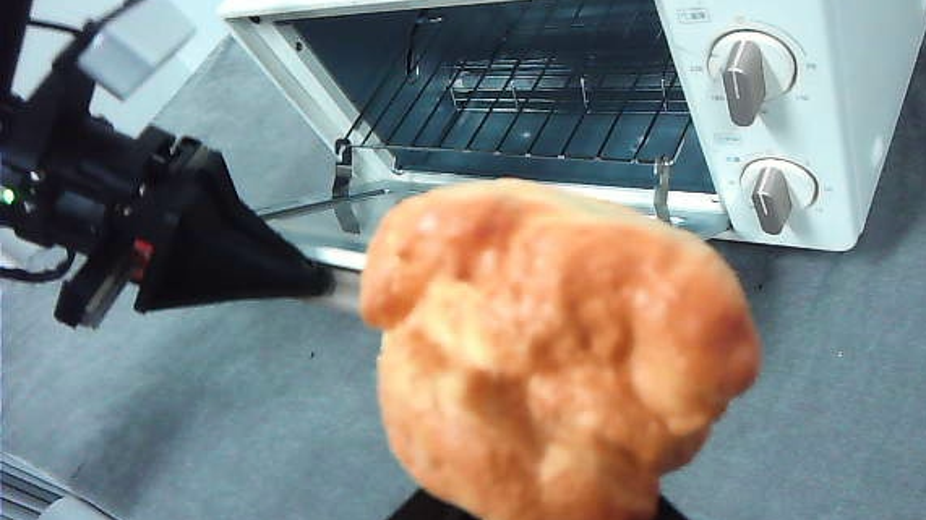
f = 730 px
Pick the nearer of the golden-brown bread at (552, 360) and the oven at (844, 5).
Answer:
the golden-brown bread
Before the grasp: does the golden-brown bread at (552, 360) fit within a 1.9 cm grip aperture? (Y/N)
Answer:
N
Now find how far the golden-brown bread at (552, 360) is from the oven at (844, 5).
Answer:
26.2 cm
